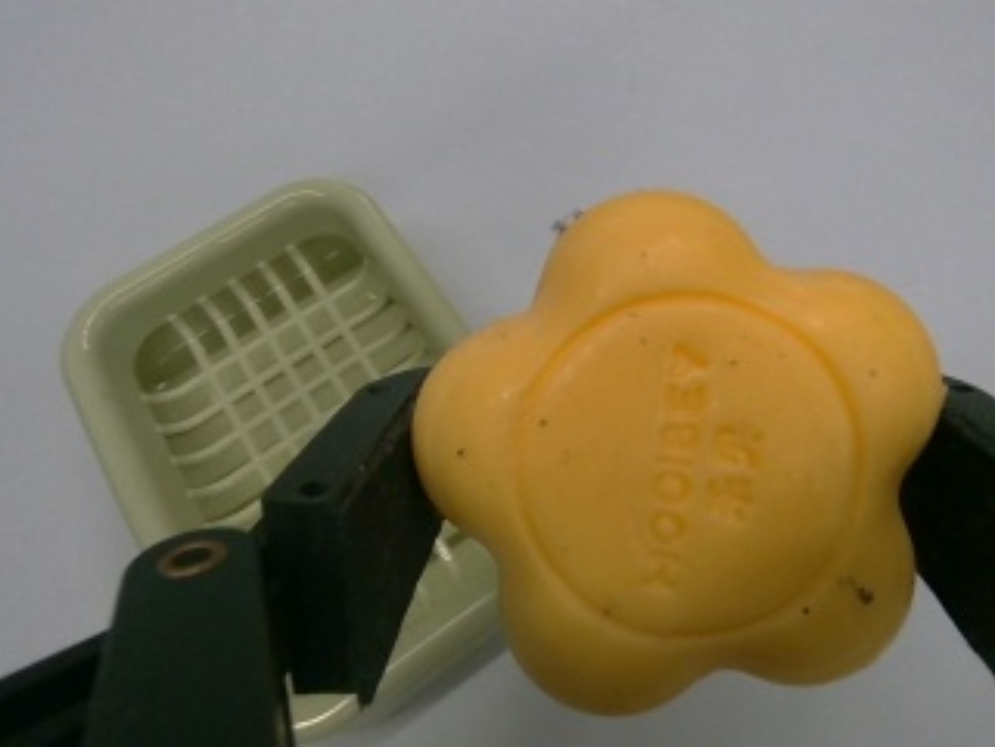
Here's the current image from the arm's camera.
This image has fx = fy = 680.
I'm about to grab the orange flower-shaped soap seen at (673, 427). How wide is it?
5.6cm.
